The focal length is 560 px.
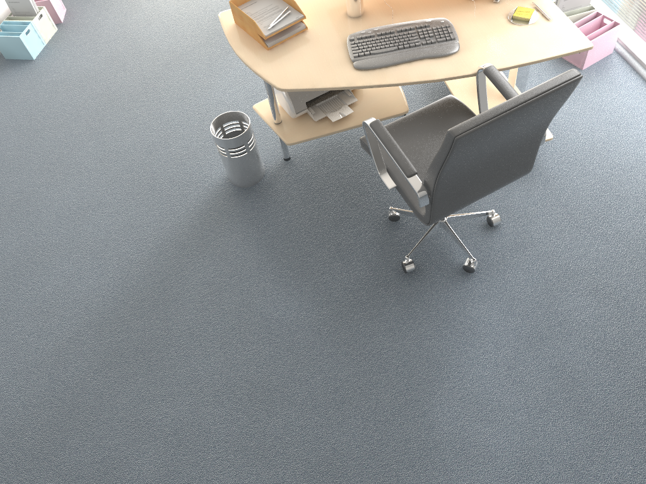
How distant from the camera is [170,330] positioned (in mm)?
2616

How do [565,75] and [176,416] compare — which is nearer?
[565,75]

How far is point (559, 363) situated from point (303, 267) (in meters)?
1.21

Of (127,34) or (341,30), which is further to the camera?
(127,34)

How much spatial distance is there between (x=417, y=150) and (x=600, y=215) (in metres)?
1.03

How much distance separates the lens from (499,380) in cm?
229

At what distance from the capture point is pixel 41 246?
3016 mm

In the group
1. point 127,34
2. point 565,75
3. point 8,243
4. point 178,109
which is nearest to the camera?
point 565,75

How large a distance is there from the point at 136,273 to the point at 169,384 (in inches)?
25.9

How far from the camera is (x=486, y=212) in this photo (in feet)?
8.79

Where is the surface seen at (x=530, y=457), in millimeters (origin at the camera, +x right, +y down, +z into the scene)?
(782, 813, 2106)

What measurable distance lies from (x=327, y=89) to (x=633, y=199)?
159cm

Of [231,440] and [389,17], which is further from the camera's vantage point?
[389,17]

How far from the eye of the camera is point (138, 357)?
2.55m

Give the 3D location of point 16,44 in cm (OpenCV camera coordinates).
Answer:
(-218, -141, 398)

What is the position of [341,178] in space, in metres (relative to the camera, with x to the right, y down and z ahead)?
(0.10, -0.34, 3.03)

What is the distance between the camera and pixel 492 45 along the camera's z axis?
2.39 meters

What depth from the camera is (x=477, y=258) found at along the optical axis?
2636 mm

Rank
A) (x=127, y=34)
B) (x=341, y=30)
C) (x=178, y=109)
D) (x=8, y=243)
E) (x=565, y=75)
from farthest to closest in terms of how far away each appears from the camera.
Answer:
(x=127, y=34) → (x=178, y=109) → (x=8, y=243) → (x=341, y=30) → (x=565, y=75)

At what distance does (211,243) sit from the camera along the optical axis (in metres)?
2.88

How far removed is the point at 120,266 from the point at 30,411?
0.78 m

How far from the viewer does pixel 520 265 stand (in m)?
2.59

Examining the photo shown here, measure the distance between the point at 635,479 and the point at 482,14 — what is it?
1.99 m
